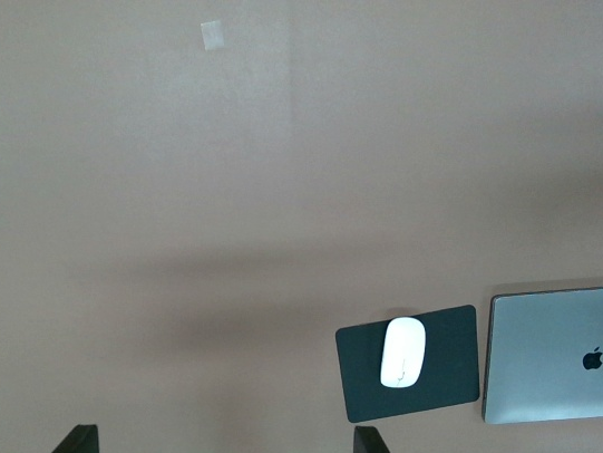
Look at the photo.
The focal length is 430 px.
breadth of the mouse: 6 centimetres
the laptop at (546, 373) depth from viewpoint: 64 centimetres
